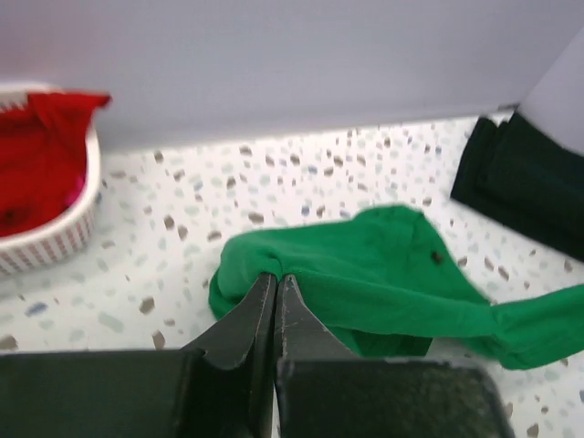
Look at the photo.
The distance from the fingertips to the green shirt located at [366, 265] is 31.0 centimeters.
